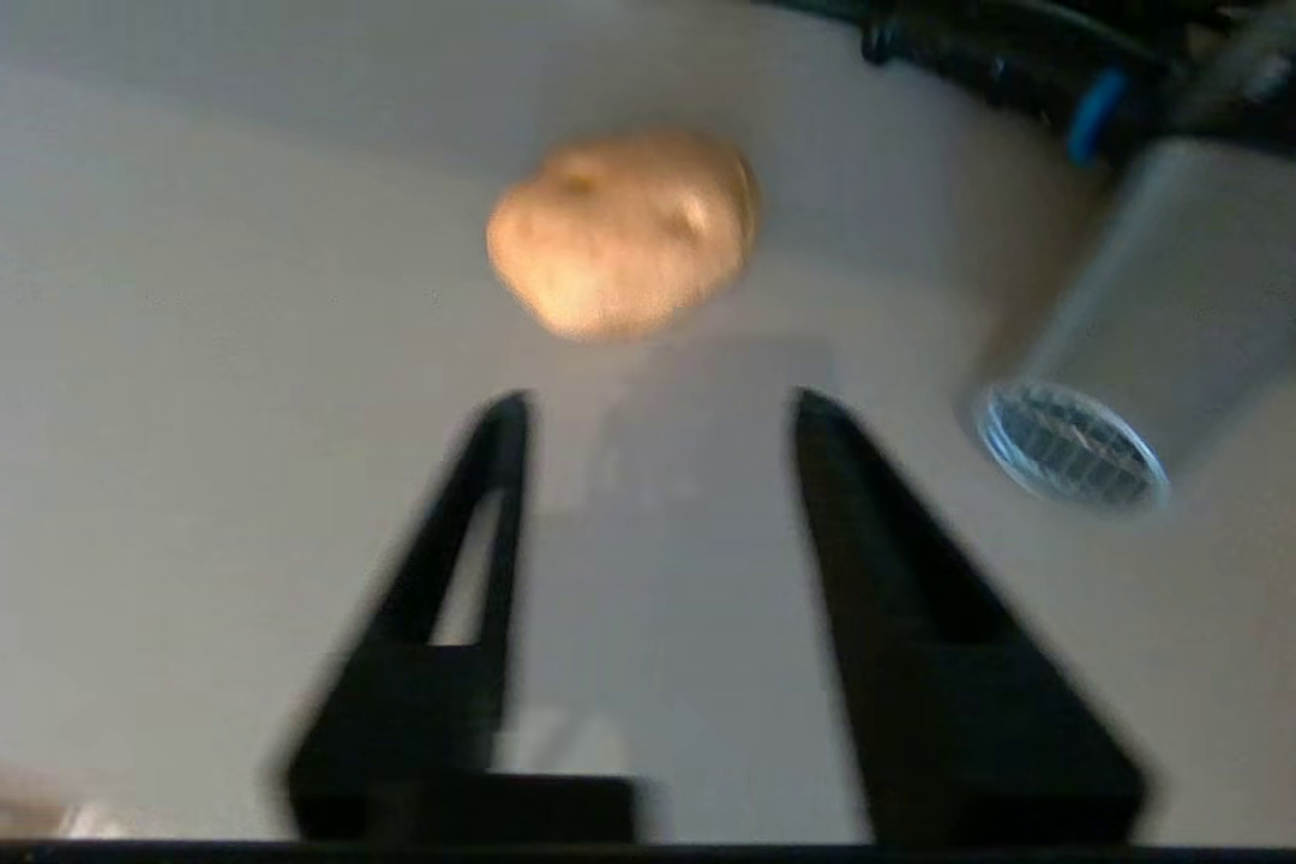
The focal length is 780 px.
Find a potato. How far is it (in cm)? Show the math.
Position in the image: (624, 232)
Edge pixels: (489, 259), (757, 214)
Apparent size = √((757 - 489)² + (259 - 214)²) = 272 px
Actual size ≈ 8.9 cm
Depth = focal length × actual size / apparent size = 780 × 8.9 / 272 = 25.5 cm
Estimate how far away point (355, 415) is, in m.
0.258
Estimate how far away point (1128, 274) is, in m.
0.207
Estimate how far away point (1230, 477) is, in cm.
22.6
